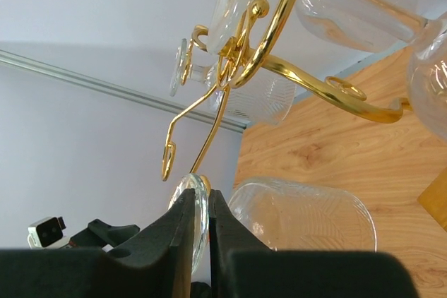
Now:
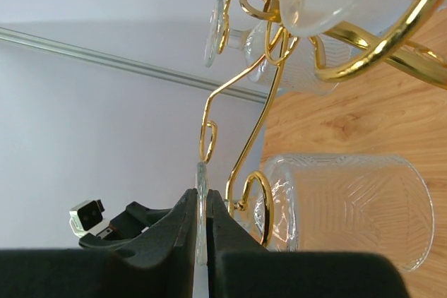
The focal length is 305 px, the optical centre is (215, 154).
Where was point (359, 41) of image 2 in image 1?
[288, 73]
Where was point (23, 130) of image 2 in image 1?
out of view
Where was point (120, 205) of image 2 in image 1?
[90, 226]
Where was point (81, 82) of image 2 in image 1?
[60, 102]
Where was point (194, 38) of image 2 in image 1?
[172, 67]
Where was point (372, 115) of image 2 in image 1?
[332, 146]
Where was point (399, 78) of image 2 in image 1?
hidden
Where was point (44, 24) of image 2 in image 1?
[27, 44]
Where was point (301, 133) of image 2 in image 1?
[270, 161]
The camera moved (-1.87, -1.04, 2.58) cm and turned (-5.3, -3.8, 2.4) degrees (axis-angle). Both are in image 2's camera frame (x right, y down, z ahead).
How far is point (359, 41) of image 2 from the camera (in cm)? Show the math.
Same point in image 1: (288, 73)
Lens distortion: small
With the camera's turn undone = (288, 73) rotated by (5.3, 3.8, -2.4) degrees = (308, 37)
Shift in x = 308 - 359 = -51 px
Pixels from centre = 308 - 215 = 93 px
Depth = (focal length * move right - pixels from centre * move ahead) / shift = (305 * (-1.87) - 93 * 2.58) / (-51) = (-570.35 - 239.94) / (-51) = -810.29 / (-51) = 15.9 cm
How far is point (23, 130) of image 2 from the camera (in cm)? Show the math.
Same point in image 1: out of view, so can't triangulate
Depth: about 89.8 cm
